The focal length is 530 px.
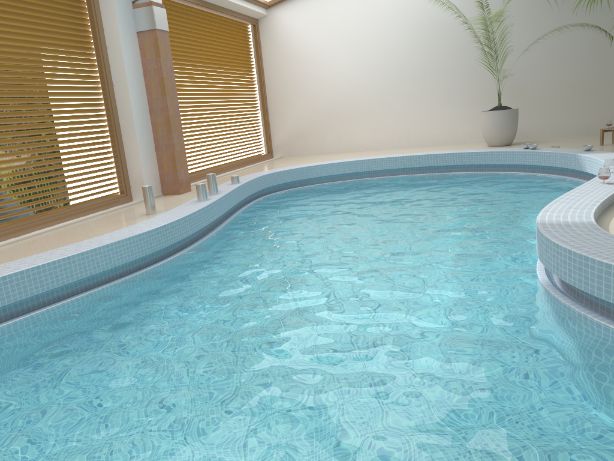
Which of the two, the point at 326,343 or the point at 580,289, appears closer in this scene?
the point at 326,343

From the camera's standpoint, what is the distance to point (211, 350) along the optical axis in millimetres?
2877

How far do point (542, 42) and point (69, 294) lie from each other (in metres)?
9.52

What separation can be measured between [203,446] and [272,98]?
1052 centimetres

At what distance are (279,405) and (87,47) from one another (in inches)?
240

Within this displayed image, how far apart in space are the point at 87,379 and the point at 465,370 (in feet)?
6.08

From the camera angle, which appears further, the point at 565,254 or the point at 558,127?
the point at 558,127

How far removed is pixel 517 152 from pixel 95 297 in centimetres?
640

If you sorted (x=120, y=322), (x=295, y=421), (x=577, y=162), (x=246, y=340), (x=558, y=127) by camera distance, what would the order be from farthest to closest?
1. (x=558, y=127)
2. (x=577, y=162)
3. (x=120, y=322)
4. (x=246, y=340)
5. (x=295, y=421)

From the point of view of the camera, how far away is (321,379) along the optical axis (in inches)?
96.7

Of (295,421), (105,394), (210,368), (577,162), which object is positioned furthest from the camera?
(577,162)

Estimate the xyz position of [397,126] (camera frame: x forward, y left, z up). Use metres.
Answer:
(11.19, -1.90, 2.19)

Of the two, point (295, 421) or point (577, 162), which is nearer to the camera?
point (295, 421)

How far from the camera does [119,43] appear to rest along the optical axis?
6.73 meters

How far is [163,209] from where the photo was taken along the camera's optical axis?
20.4ft

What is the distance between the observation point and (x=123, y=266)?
14.9 feet

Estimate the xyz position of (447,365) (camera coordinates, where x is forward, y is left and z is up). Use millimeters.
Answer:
(2461, -651, -626)

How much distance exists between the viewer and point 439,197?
263 inches

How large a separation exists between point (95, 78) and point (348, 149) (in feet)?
19.4

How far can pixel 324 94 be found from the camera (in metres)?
11.5

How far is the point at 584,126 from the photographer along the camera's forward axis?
33.3 ft

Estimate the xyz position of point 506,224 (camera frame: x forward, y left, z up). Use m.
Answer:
(4.99, -1.88, 0.06)

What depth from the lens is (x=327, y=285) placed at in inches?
148
